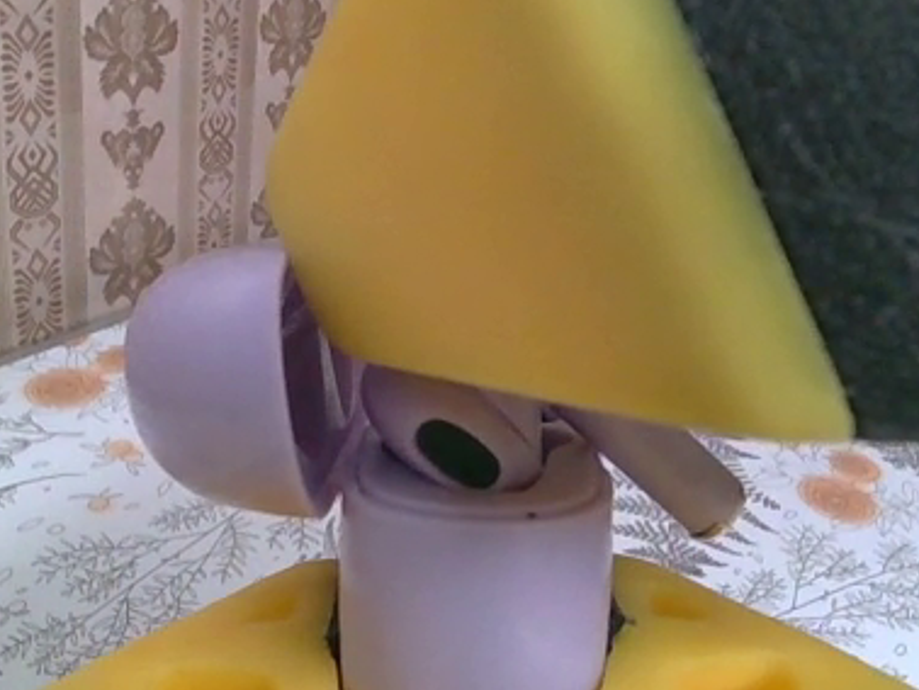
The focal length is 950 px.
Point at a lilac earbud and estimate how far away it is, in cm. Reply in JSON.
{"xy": [470, 438], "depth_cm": 6.3}
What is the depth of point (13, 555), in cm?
38.1
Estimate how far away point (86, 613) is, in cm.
35.7
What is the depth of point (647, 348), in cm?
4.3
